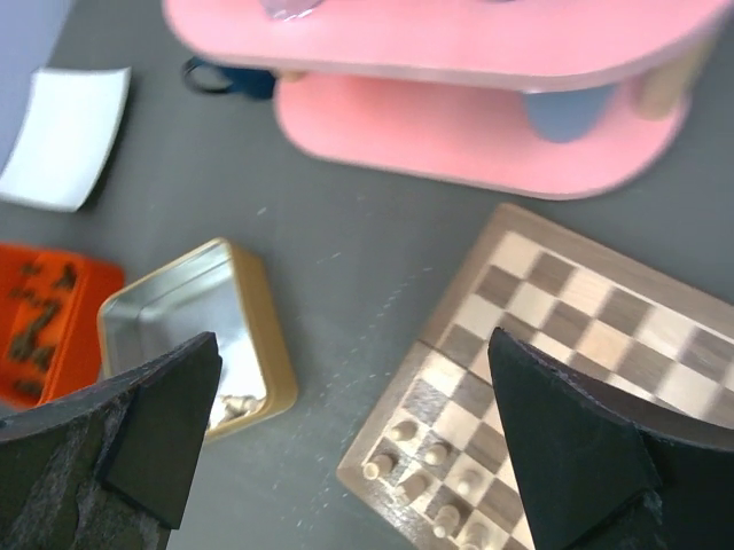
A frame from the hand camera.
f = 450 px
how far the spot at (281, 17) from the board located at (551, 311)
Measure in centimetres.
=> It's about 29.6 centimetres.
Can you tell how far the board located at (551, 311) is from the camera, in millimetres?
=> It's 363 millimetres away.
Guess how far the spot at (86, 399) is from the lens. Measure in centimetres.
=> Close to 8.8 centimetres.
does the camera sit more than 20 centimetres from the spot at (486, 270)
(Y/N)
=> Y
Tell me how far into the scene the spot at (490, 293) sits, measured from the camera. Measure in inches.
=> It's 15.1 inches away.
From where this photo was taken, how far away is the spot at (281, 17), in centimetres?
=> That's 30.1 centimetres.
